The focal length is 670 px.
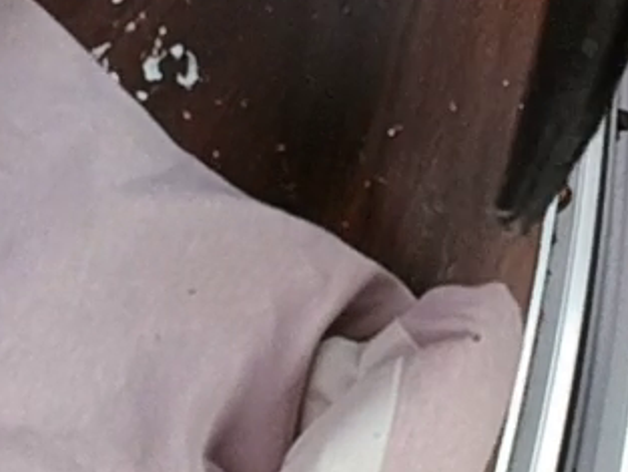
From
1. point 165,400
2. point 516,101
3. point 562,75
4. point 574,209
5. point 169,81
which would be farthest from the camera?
point 574,209

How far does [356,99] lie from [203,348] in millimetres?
75

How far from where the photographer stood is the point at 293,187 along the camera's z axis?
0.139 m

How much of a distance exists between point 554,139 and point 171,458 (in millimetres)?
71

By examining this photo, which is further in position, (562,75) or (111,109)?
(111,109)

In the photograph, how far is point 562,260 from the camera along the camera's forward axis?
201 mm

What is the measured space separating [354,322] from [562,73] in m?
0.059

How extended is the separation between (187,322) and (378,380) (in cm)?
3.2

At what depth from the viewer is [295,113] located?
0.478 ft

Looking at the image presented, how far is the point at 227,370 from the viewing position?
0.349 feet

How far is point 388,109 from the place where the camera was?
158 mm

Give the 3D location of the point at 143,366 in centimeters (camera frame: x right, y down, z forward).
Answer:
(-2.7, 2.0, 10.1)

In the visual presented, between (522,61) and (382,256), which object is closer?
(382,256)

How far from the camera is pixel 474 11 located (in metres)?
0.187

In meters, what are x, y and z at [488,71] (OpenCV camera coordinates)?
(0.048, -0.046, 0.180)

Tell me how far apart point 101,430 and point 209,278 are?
31 millimetres

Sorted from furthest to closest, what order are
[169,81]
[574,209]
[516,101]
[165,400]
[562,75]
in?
[574,209] > [516,101] > [169,81] > [165,400] > [562,75]

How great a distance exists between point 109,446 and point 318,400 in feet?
0.116

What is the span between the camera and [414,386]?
0.316 ft

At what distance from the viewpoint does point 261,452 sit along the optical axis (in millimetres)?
105

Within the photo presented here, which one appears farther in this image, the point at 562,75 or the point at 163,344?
the point at 163,344

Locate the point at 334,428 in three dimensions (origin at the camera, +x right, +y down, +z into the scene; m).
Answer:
(0.003, 0.027, 0.093)

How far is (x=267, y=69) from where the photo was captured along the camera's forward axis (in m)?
0.146
